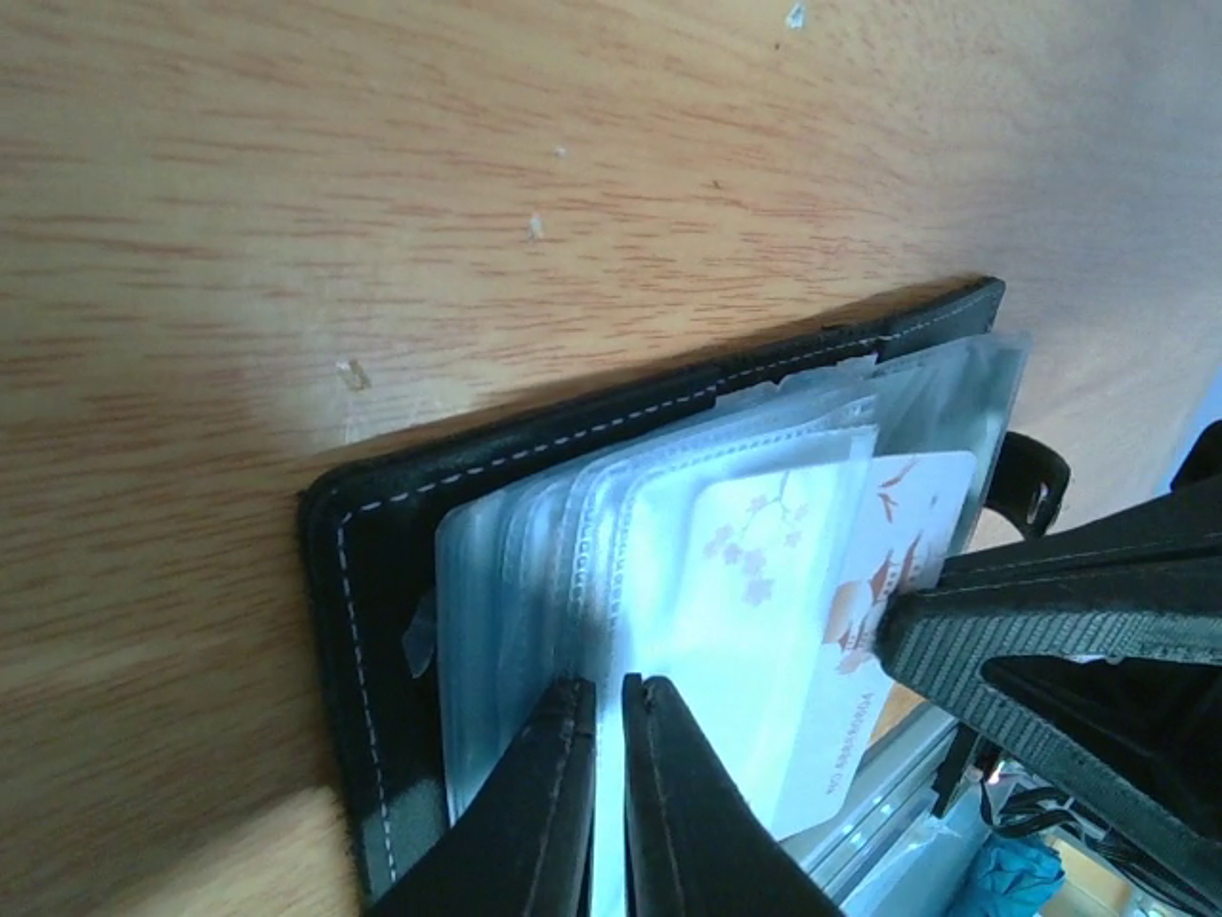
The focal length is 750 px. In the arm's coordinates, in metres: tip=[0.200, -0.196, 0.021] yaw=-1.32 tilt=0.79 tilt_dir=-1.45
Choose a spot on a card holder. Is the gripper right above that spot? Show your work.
Card holder: pixel (371, 514)
Where the gripper would land: (593, 704)
Offset right in the image ≈ -0.021 m
Offset up in the image ≈ 0.036 m
Image right, in the arm's axes = (cos(yaw), sin(yaw)) = (cos(-1.32), sin(-1.32)) = (0.248, -0.969)
Image up, in the arm's axes = (-sin(yaw), cos(yaw)) = (0.969, 0.248)
Move = offset right × image right + offset up × image up = -0.021 × (0.248, -0.969) + 0.036 × (0.969, 0.248) = (0.030, 0.029) m
Target = tip + move = (0.200, -0.196) + (0.030, 0.029) = (0.230, -0.167) m
Distance to move = √(0.030² + 0.029²) = 0.042 m
Lined up (within 0.02 m)? 0.042 ≥ 0.02, so no
